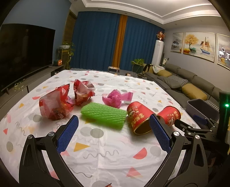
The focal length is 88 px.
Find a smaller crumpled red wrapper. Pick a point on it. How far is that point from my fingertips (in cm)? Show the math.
Where the fingertips would meet: pixel (114, 114), depth: about 13.1 cm
Smaller crumpled red wrapper: pixel (83, 92), depth: about 25.6 cm
Forward = object depth - fingertip depth = 25.6 - 13.1 = 12.5 cm
Right of the fingertips: about -9.3 cm
Down from the fingertips: about -3.3 cm
Distance = sqrt(forward^2 + right^2 + down^2) = sqrt(12.5^2 + (-9.3)^2 + (-3.3)^2) = 15.9 cm
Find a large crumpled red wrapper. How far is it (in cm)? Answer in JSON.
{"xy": [55, 103], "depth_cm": 18.1}
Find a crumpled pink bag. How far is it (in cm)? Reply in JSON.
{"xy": [115, 98], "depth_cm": 26.6}
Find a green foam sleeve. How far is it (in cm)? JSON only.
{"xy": [103, 115], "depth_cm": 21.5}
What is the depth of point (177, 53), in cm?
214.9
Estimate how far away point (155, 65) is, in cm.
262.0
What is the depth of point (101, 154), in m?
0.14
